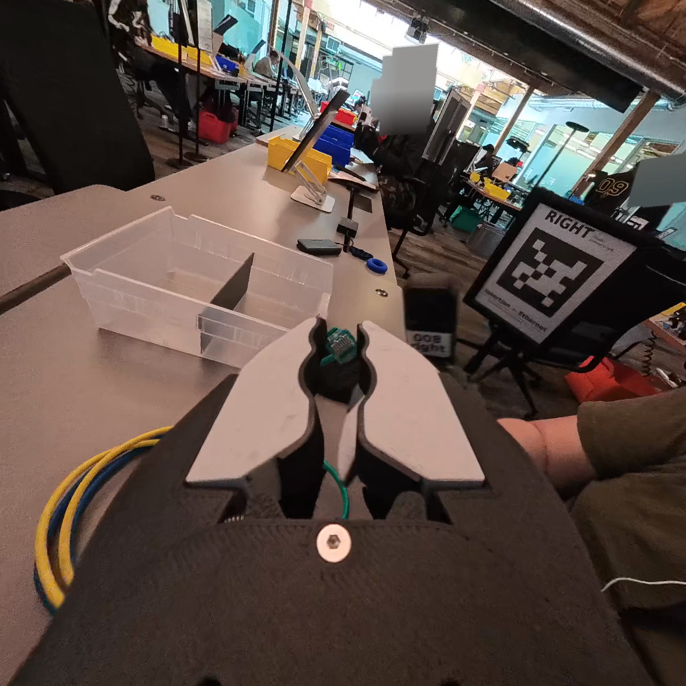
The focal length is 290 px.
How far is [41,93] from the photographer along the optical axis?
0.644 metres

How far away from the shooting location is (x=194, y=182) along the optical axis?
0.922 m

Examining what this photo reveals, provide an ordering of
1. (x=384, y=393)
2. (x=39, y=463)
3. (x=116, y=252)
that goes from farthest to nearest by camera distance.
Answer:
(x=116, y=252)
(x=39, y=463)
(x=384, y=393)

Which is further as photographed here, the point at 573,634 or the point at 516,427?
the point at 516,427

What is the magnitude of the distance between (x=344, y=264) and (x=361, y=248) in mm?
171

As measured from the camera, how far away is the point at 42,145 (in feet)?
2.118

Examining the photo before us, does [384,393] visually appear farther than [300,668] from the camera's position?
Yes

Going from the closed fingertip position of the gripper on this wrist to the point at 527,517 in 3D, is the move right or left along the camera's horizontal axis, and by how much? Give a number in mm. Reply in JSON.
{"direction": "right", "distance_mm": 37}

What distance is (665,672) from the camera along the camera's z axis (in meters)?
0.244

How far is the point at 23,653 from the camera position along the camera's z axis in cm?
18.2

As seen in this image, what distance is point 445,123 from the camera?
154.3cm

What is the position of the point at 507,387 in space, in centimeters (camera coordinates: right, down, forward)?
(107.4, 29.3, 187.8)

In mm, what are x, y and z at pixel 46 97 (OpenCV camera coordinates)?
(-676, -560, 657)

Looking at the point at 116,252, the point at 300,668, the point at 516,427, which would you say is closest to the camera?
the point at 300,668

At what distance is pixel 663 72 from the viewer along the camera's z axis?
171.35 inches

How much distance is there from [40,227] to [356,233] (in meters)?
0.848

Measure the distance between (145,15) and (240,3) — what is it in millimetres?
2727

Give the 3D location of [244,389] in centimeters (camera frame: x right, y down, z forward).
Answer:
(-3.0, 1.4, 8.8)

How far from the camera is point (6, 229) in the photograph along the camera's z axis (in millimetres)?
451

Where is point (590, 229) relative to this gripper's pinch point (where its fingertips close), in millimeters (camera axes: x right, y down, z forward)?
(501, -221, 439)

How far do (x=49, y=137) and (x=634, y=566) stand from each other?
124.6 centimetres

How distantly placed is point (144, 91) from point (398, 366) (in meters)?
5.949

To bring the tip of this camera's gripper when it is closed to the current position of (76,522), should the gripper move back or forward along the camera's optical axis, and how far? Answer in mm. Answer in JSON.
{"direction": "forward", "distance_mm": 88}

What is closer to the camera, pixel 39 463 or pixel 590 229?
pixel 39 463

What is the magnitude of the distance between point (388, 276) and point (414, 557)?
886mm

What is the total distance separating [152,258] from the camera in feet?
1.482

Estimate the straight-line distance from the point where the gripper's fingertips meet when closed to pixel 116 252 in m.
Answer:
0.389
